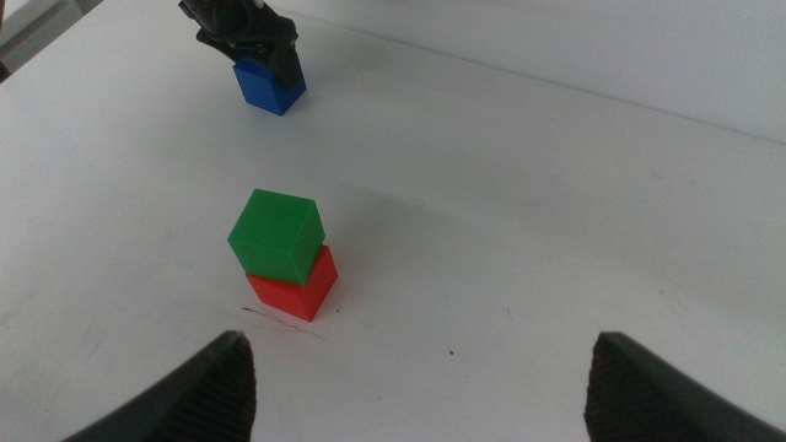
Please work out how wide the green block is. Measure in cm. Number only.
6.7
